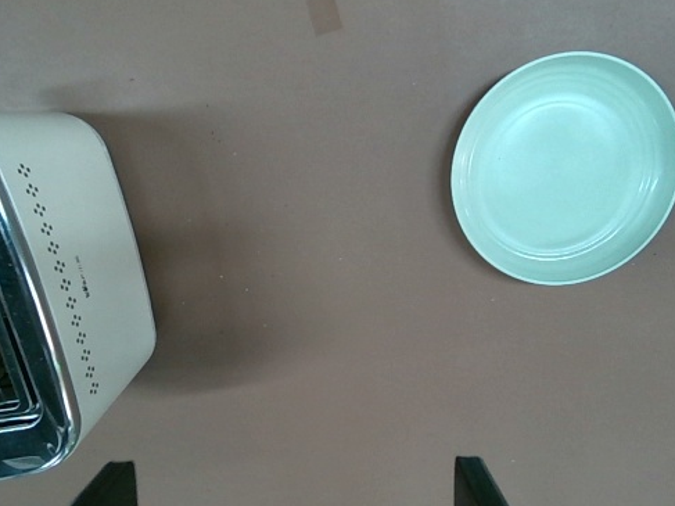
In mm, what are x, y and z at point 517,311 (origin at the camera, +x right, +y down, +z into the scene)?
(174, 57, 519)

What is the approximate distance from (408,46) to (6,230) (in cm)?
33.8

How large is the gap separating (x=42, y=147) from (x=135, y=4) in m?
0.163

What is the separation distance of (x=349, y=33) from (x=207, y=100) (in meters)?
0.136

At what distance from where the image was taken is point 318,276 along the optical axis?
0.513 metres

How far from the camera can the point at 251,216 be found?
1.638 ft

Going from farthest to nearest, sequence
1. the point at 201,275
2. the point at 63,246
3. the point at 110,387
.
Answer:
the point at 201,275 > the point at 110,387 > the point at 63,246

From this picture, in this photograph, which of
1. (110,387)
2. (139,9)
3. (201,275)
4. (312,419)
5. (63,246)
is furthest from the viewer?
(312,419)

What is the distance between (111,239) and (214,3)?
0.708ft

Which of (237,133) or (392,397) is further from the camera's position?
(392,397)

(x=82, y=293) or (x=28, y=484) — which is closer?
(x=82, y=293)

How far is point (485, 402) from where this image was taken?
1.781 feet

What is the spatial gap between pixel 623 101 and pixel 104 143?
0.451m

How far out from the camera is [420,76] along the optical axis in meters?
0.469

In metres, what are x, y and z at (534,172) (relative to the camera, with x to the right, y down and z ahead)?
(0.175, -0.071, 0.482)

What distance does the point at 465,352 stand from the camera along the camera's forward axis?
53.0cm

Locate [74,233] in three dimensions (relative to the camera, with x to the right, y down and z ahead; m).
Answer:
(-0.189, -0.014, 0.383)

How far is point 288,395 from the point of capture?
544mm

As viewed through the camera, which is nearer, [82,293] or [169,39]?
[82,293]

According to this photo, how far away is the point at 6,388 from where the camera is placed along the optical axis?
14.31 inches

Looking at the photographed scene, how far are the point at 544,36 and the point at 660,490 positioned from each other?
0.481 m

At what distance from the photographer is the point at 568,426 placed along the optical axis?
1.799 feet

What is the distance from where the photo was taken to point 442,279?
1.681 feet
